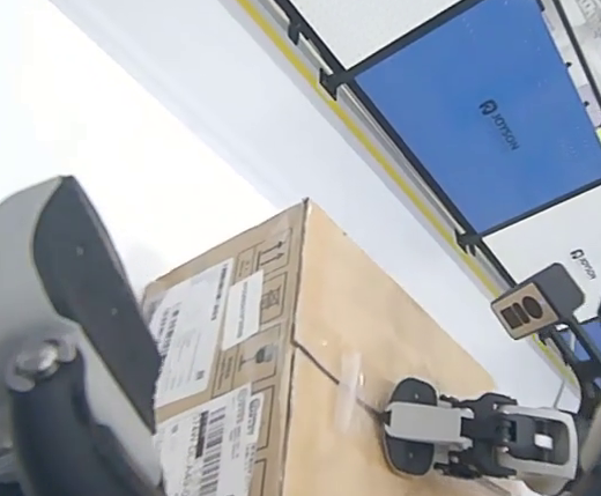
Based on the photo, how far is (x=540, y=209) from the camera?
329.0 cm

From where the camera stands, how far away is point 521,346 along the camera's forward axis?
3700 mm

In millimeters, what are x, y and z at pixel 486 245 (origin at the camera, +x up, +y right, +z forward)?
(12, 1228, 3568)

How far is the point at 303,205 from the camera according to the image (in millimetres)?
376

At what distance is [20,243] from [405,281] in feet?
8.381

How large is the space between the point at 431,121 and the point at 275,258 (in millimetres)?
2683

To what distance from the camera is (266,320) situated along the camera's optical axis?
1.089ft

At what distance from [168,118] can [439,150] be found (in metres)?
2.647

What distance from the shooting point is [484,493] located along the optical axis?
41.7 cm

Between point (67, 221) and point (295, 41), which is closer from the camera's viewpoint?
point (67, 221)

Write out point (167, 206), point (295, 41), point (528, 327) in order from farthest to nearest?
point (295, 41), point (167, 206), point (528, 327)

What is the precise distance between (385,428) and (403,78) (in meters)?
2.570

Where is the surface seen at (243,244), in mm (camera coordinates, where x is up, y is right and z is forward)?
(3, -39, 400)

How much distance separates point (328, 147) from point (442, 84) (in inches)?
28.37

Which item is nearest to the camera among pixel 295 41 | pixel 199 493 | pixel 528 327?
pixel 199 493

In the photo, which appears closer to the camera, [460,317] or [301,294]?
[301,294]

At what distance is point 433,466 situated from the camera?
0.362m

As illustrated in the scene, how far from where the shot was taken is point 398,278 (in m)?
2.538

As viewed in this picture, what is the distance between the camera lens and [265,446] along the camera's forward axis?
279 mm

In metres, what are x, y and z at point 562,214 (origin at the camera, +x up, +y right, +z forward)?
(0.203, 1.633, 3.297)

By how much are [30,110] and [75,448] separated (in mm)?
422

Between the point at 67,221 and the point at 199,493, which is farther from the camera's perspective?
the point at 199,493

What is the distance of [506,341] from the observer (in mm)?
3466
